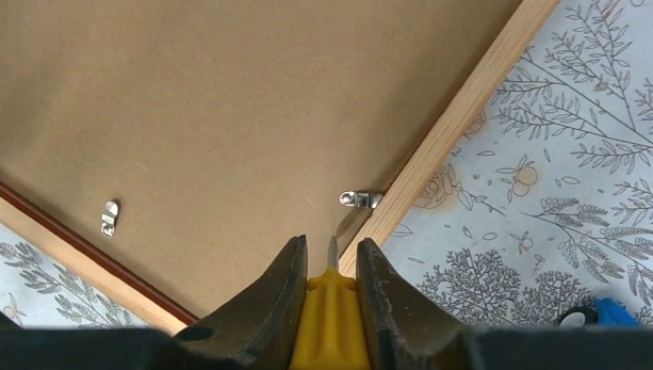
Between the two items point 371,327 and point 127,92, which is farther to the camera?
point 127,92

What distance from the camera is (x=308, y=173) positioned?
24.8cm

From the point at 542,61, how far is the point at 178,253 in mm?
222

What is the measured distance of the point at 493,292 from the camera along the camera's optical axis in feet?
0.828

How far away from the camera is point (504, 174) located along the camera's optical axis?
240 millimetres

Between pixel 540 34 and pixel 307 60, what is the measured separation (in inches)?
4.60

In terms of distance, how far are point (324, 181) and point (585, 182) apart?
13.6 centimetres

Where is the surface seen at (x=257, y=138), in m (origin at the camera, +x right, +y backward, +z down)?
(-0.037, -0.248, -0.025)

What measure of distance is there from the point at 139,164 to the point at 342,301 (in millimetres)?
190

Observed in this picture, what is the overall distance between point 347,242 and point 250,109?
0.088 meters

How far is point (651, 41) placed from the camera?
0.718 ft

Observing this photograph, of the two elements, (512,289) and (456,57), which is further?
(512,289)

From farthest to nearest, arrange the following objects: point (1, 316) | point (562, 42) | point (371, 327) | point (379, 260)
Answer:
point (1, 316) → point (562, 42) → point (379, 260) → point (371, 327)

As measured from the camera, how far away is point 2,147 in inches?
10.65

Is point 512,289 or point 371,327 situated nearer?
point 371,327

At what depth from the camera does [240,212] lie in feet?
0.845

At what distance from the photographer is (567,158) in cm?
23.4

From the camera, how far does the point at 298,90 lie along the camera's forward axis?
240 millimetres

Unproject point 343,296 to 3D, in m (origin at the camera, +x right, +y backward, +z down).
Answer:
(0.004, -0.111, 0.027)

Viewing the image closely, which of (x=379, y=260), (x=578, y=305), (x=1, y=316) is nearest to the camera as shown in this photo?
(x=379, y=260)

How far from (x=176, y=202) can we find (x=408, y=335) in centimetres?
21.3

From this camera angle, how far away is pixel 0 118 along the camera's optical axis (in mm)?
267

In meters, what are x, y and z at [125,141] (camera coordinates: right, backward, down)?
(-0.112, -0.258, -0.024)
